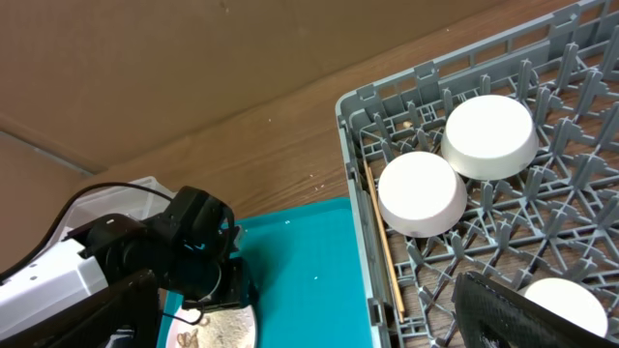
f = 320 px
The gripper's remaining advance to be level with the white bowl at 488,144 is 29.8 cm.
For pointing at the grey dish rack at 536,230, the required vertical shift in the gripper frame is down.
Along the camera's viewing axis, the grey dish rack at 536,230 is 38.6 cm out.
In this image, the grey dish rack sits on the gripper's right.
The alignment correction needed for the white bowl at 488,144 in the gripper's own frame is 22.4 cm to the right and 5.8 cm down.
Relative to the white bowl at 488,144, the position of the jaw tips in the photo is lower.
